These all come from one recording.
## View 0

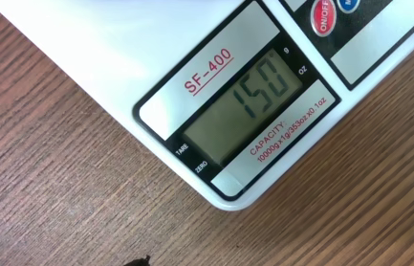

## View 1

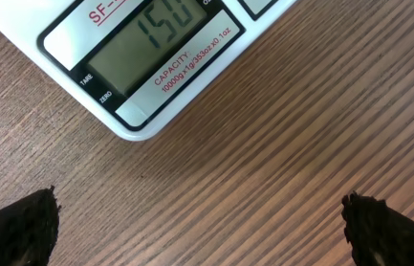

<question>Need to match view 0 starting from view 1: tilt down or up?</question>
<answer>up</answer>
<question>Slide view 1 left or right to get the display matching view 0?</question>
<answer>right</answer>
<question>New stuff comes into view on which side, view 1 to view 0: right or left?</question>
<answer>left</answer>
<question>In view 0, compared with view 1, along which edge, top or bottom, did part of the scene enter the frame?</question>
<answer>top</answer>
